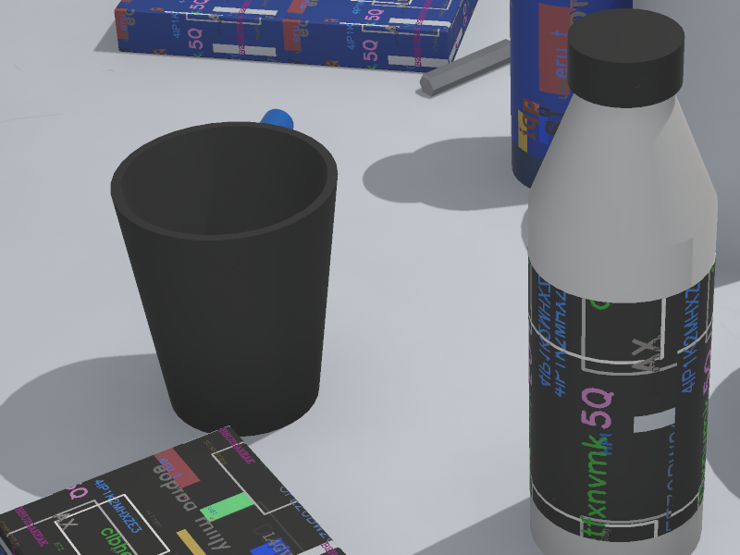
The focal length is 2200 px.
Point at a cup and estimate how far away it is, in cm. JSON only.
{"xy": [236, 286], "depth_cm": 65.8}
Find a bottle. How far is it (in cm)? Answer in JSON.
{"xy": [621, 301], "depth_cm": 58.0}
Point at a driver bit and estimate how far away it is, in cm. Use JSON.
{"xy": [465, 68], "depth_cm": 88.1}
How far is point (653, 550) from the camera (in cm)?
63.0
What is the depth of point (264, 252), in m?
0.652
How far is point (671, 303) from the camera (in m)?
0.584
